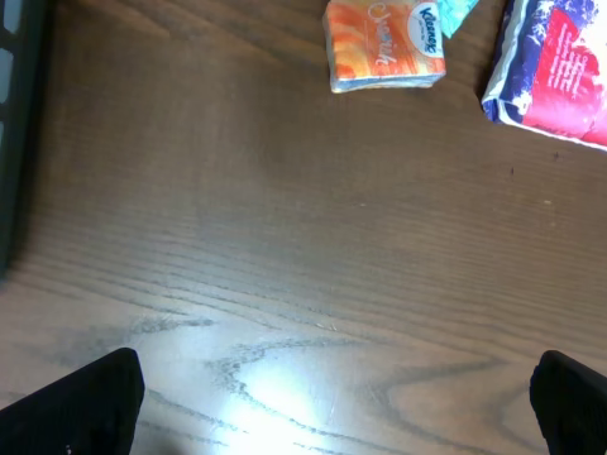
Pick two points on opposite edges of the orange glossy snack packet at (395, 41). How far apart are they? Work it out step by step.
Actual span ~ 7.3 cm
Edges: (328, 46), (441, 39)
Span in the image = sqrt((441 - 328)**2 + (46 - 39)**2) = 113 px
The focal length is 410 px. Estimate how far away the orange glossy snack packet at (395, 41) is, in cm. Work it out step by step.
Distance = focal length * actual span / span in the image = 410 * 7.3 / 113 = 26.5 cm
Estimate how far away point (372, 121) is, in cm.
29.0
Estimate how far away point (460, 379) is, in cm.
31.8
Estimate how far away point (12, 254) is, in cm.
26.6
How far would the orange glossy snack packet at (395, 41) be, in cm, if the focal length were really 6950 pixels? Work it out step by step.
Distance = focal length * actual span / span in the image = 6950 * 7.3 / 113 = 449.0 cm
